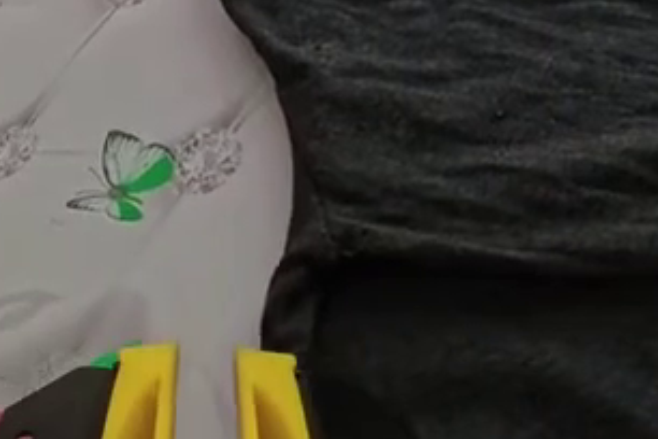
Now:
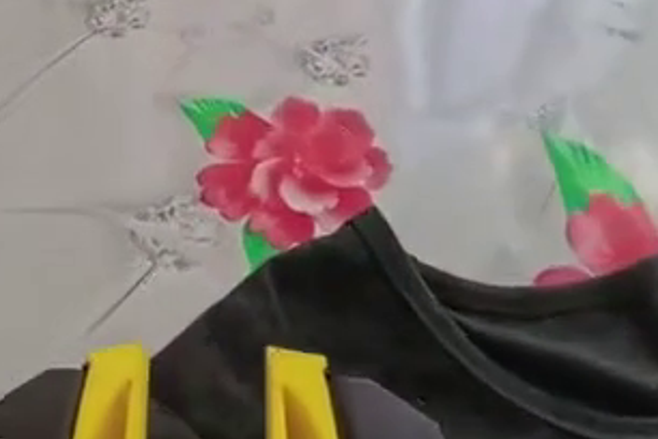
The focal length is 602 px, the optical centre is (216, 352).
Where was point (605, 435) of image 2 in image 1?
out of view
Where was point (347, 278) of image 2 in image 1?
out of view
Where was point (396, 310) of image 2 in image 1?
out of view
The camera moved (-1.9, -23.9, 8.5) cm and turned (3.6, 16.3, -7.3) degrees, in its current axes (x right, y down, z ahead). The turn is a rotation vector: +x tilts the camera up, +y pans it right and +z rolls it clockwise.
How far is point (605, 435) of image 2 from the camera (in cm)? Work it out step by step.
In image 1: out of view, so can't triangulate
Depth ≈ 19.7 cm
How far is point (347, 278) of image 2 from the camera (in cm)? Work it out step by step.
In image 1: out of view, so can't triangulate
Depth ≈ 21.7 cm
